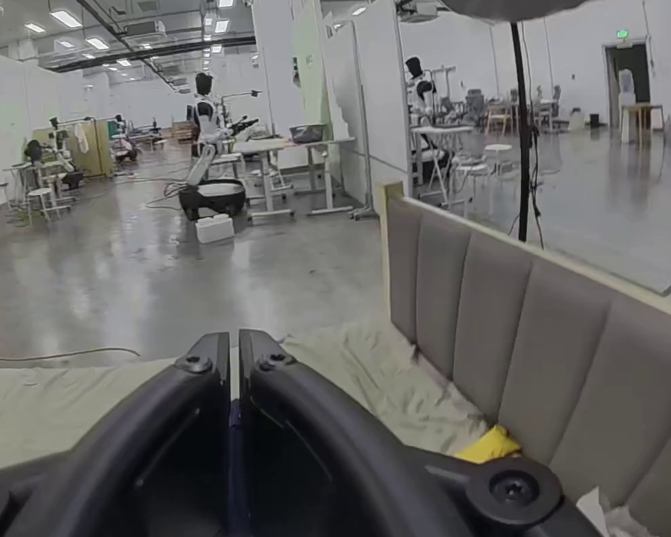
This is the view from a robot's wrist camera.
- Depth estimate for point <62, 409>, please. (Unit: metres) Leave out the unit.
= 0.731
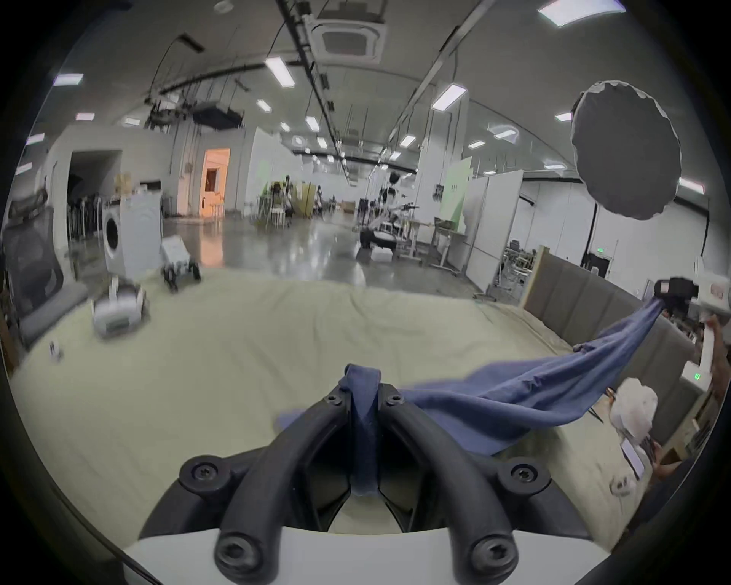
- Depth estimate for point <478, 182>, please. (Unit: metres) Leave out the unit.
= 3.079
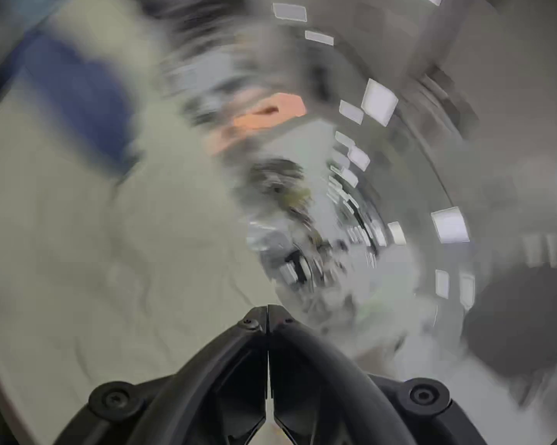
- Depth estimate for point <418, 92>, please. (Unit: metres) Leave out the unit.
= 2.516
